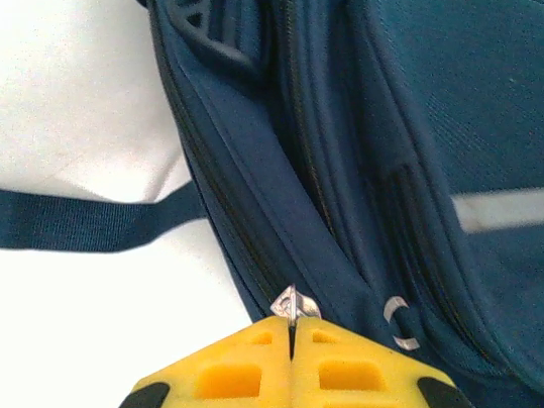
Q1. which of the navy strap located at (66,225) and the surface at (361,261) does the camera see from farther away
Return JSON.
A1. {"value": "navy strap located at (66,225)"}

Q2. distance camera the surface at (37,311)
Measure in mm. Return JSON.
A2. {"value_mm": 187}

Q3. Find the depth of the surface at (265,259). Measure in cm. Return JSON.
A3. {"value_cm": 11.0}

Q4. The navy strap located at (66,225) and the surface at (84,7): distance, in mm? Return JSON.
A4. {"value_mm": 103}

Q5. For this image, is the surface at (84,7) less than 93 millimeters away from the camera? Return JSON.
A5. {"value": false}

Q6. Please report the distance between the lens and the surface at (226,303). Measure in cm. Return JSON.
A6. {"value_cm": 21.0}

